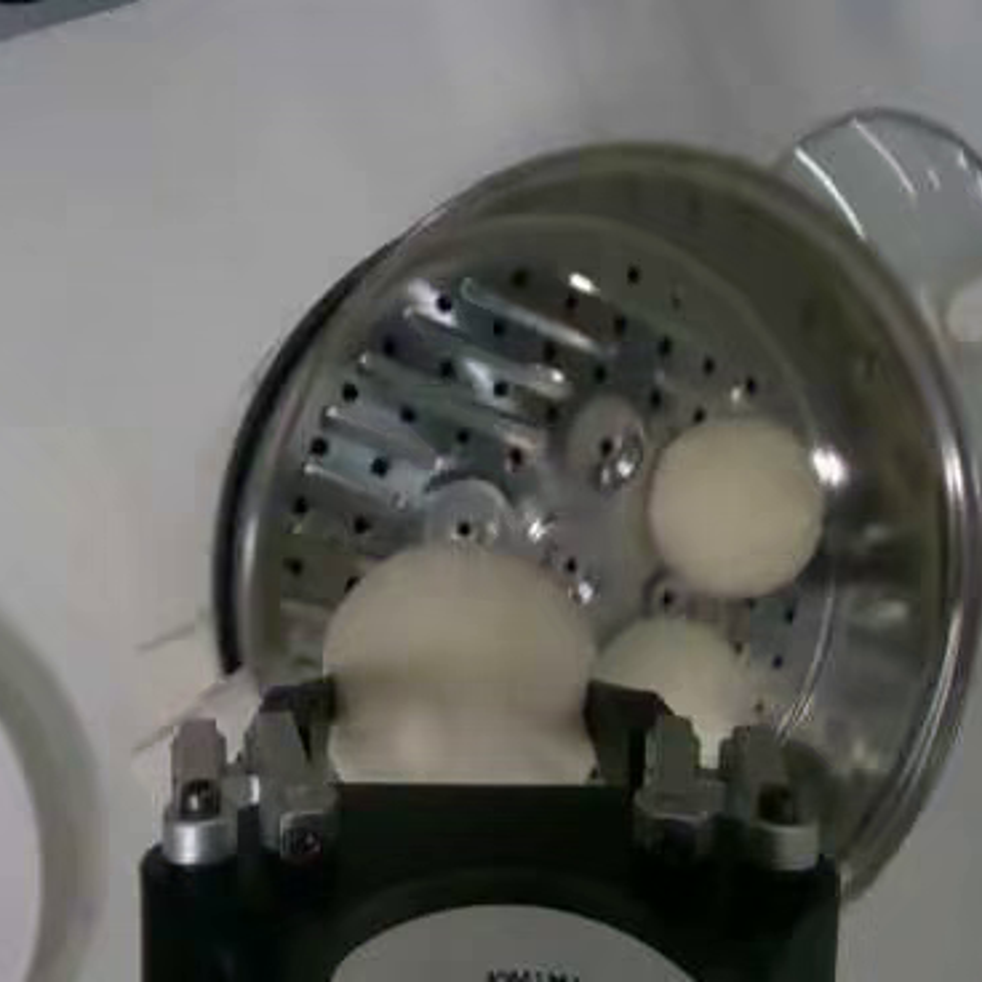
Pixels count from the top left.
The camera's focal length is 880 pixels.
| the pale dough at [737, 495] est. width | 68 millimeters. |
